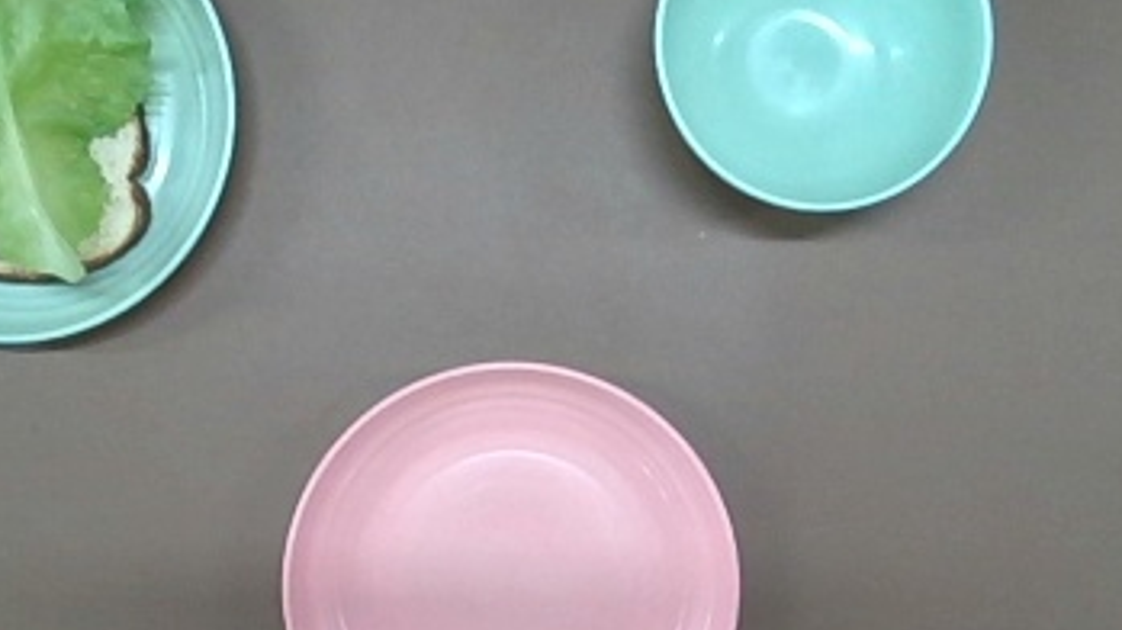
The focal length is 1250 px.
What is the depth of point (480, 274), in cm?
55.6
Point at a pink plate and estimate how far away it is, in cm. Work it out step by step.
Location: (512, 557)
Edge pixels: (284, 588), (737, 588)
Span in the image = 737 - 284 = 453 px
Physical span ≈ 19.9 cm
Distance = focal length * physical span / span in the image = 1250 * 19.9 / 453 = 54.9 cm
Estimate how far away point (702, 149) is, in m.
0.52
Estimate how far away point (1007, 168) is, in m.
0.55
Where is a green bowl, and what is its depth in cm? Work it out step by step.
Location: (821, 27)
Edge pixels: (657, 38), (991, 38)
Span in the image = 991 - 657 = 334 px
Physical span ≈ 13.6 cm
Distance = focal length * physical span / span in the image = 1250 * 13.6 / 334 = 50.9 cm
